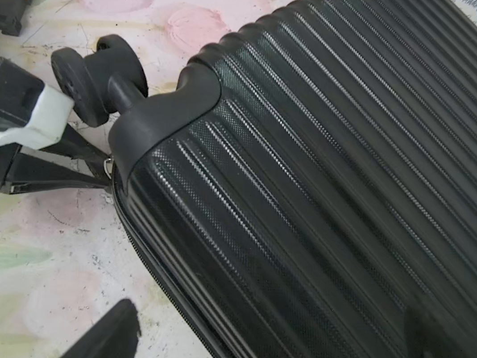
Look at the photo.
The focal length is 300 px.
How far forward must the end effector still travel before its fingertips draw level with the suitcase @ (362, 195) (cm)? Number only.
9.1
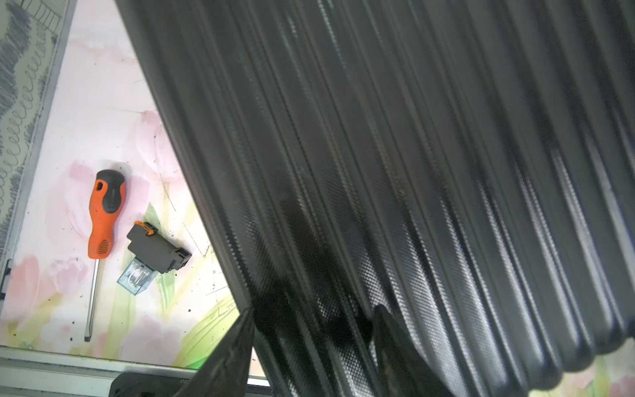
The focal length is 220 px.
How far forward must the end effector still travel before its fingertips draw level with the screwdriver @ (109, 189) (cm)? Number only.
17.5
